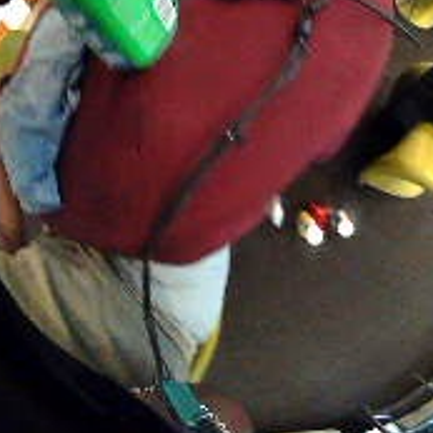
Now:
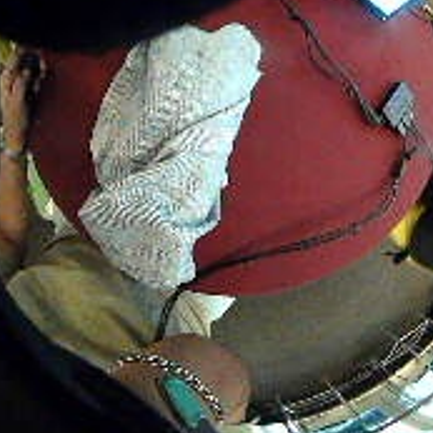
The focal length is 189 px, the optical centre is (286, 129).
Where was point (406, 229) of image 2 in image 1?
out of view
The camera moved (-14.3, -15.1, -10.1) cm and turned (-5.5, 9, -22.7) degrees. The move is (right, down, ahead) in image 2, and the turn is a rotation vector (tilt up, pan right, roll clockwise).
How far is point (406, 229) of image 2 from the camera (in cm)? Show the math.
Match in image 1: out of view, so can't triangulate
Depth ≈ 63.4 cm
